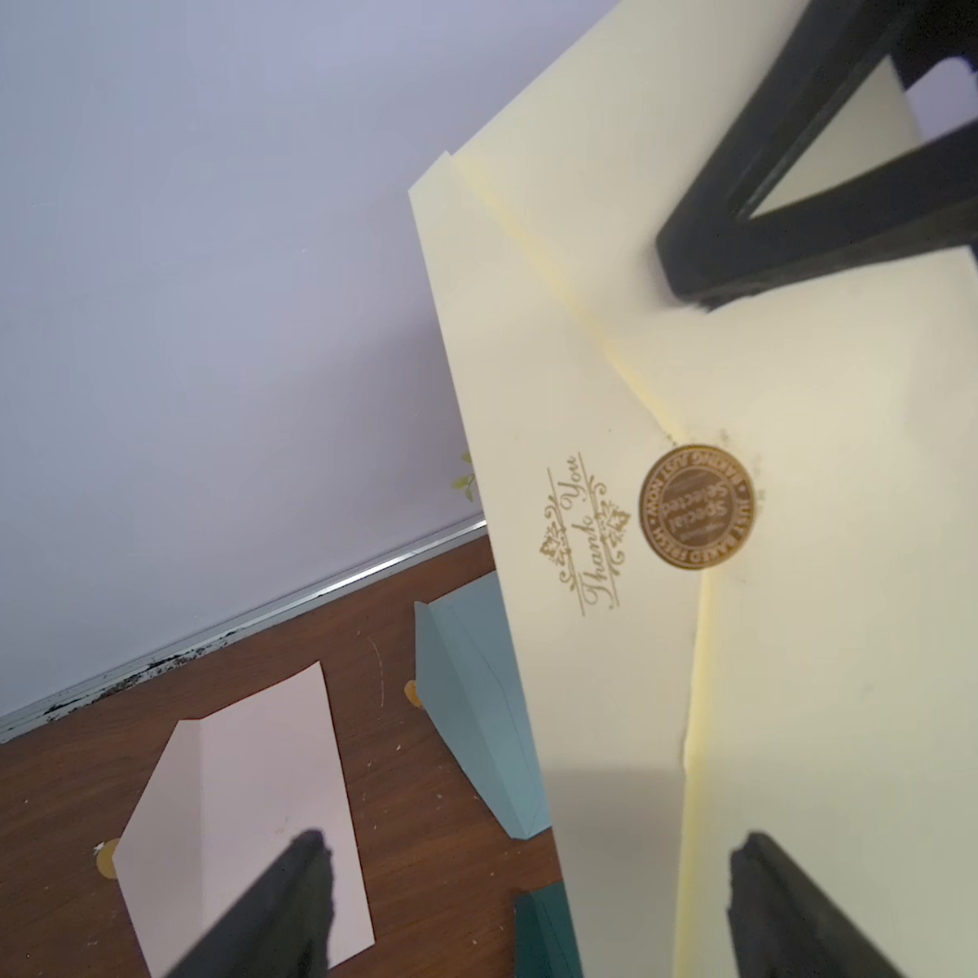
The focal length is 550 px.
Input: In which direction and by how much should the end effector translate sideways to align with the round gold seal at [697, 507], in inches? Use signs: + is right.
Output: +1.5
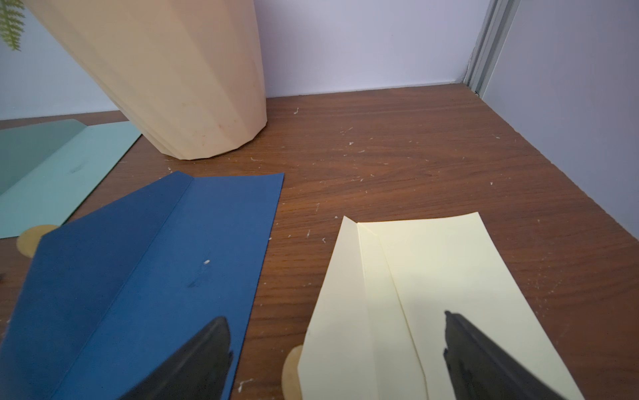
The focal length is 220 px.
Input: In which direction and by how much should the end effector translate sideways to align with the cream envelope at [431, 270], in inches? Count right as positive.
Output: +3.6
